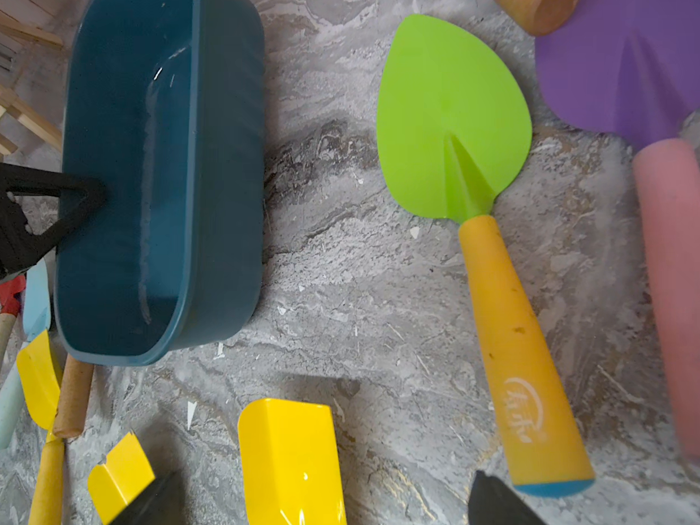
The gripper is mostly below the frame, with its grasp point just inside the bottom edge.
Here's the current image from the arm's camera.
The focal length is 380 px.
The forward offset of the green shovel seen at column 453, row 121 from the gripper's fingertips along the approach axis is 14.5 centimetres.
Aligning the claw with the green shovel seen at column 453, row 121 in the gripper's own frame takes 6.2 centimetres right and 6.9 centimetres up.
